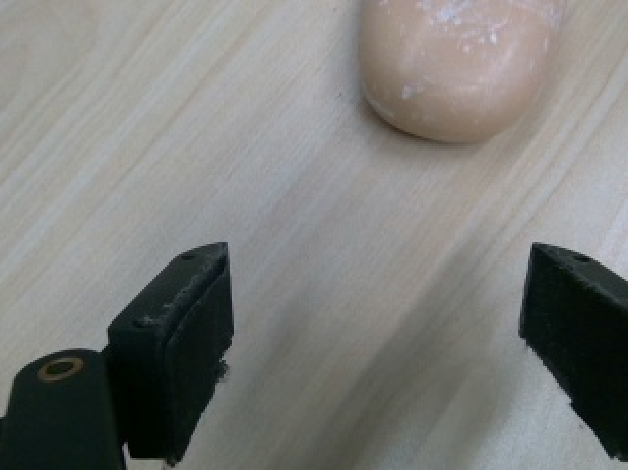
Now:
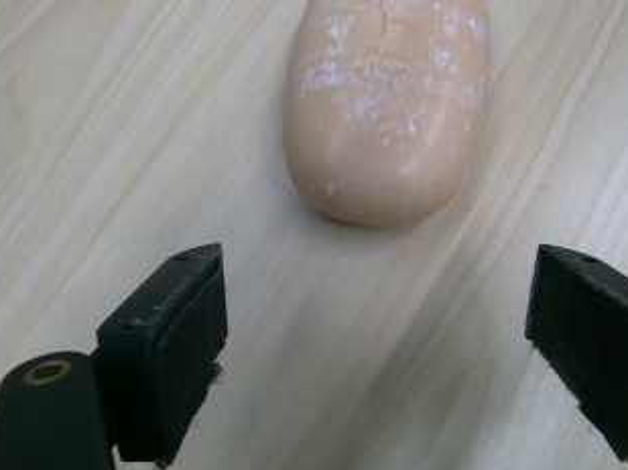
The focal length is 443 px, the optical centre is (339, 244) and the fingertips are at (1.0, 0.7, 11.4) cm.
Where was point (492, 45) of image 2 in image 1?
out of view
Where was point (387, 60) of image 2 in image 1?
out of view
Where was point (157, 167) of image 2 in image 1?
[224, 74]
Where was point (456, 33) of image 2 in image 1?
out of view
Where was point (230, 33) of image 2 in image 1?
out of view
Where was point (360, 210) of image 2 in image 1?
[434, 116]
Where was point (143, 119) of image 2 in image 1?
[213, 26]
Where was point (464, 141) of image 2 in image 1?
[541, 57]
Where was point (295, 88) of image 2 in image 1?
out of view
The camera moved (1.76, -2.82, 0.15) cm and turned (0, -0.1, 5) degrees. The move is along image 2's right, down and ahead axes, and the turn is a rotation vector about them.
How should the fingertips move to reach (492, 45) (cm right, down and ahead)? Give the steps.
Same point in image 1: out of view, so can't triangulate
Depth ≈ 14.9 cm
Right of the camera = (x - centre x) * depth / focal length = (492 - 339) * 14.9 / 443 = 5.1 cm
Down from the camera = (y - centre y) * depth / focal length = (45 - 244) * 14.9 / 443 = -6.7 cm
Offset = (right, down, depth) - fingertips = (5.1, -6.7, 14.9) - (1.0, 0.7, 11.4) = (4.1, -7.4, 3.5) cm
Would closing now pinch that exact spot? no
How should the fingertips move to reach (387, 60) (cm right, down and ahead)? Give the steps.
Same point in image 1: out of view, so can't triangulate
Depth ≈ 12.0 cm
Right of the camera = (x - centre x) * depth / focal length = (387 - 339) * 12.0 / 443 = 1.3 cm
Down from the camera = (y - centre y) * depth / focal length = (60 - 244) * 12.0 / 443 = -5.0 cm
Offset = (right, down, depth) - fingertips = (1.3, -5.0, 12.0) - (1.0, 0.7, 11.4) = (0.3, -5.7, 0.6) cm
Would closing now pinch that exact spot? no
